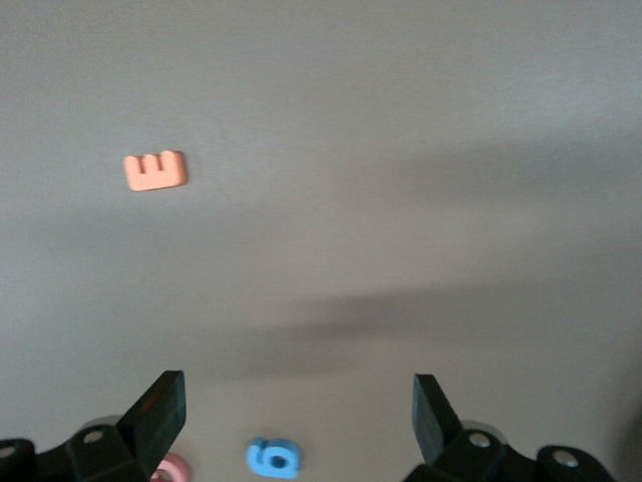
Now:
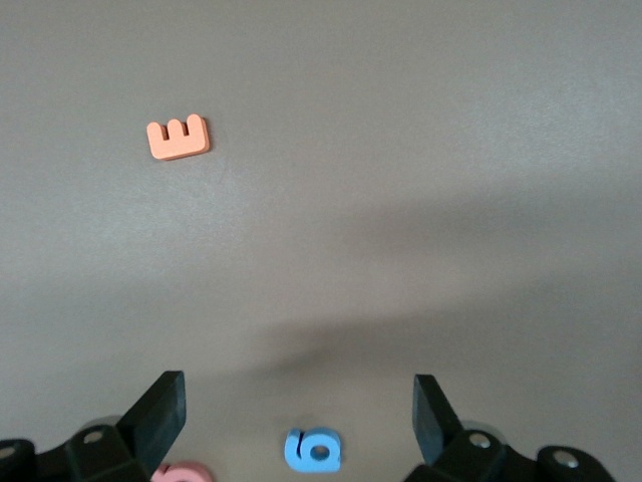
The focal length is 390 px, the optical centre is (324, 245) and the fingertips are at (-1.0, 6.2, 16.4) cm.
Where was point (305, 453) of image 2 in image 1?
[266, 461]
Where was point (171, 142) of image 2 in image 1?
[146, 175]
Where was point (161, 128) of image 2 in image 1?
[137, 161]
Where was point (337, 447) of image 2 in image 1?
[294, 458]
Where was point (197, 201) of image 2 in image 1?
[172, 229]
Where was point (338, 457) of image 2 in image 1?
[295, 466]
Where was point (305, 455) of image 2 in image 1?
[266, 462]
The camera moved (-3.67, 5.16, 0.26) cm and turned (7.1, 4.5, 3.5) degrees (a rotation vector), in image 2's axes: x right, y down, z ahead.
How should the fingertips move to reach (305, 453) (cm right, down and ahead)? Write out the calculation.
In image 1: (266, 461)
Lens distortion: small
Corrected for the turn = (266, 461) rotated by (-7.1, -4.5, -3.5) degrees = (244, 538)
Shift in y = 538 - 453 = 85 px
Pixels from centre = 538 - 245 = 293 px
Depth = (focal length × move down - pixels from centre × move ahead) / shift = (390 × 5.16 - 293 × 0.26) / 85 = (2012.4 - 76.18) / 85 = 1936.22 / 85 = 22.8 cm
Right of the camera = (x - centre x) × depth / focal length = (305 - 324) × 22.8 / 390 = -1.1 cm
Down from the camera = (y - centre y) × depth / focal length = (453 - 245) × 22.8 / 390 = 12.2 cm
From the fingertips = (right, down, depth) - fingertips = (-1.1, 12.2, 22.8) - (-1.0, 6.2, 16.4) = (-0.1, 6.0, 6.4) cm
Would the fingertips close on that exact spot? no
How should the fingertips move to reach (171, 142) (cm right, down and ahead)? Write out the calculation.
In image 1: (146, 175)
Lens distortion: small
Corrected for the turn = (146, 175) rotated by (-7.1, -4.5, -3.5) degrees = (108, 234)
Shift in y = 234 - 142 = 92 px
Pixels from centre = 234 - 245 = -11 px
Depth = (focal length × move down - pixels from centre × move ahead) / shift = (390 × 5.16 - (-11) × 0.26) / 92 = (2012.4 - (-2.86)) / 92 = 2015.26 / 92 = 21.9 cm
Right of the camera = (x - centre x) × depth / focal length = (171 - 324) × 21.9 / 390 = -8.6 cm
Down from the camera = (y - centre y) × depth / focal length = (142 - 245) × 21.9 / 390 = -5.8 cm
From the fingertips = (right, down, depth) - fingertips = (-8.6, -5.8, 21.9) - (-1.0, 6.2, 16.4) = (-7.6, -12.0, 5.5) cm
Would the fingertips close on that exact spot? no
